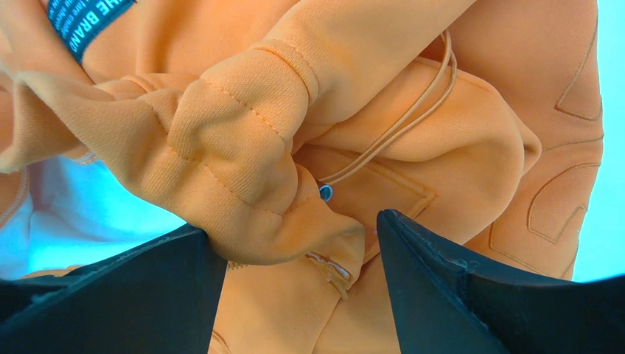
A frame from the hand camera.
Question: Please tell me the depth of the folded fabric bulge at x=242, y=163 as seen from the camera. I need it in inches. Number only.
Answer: 4.2

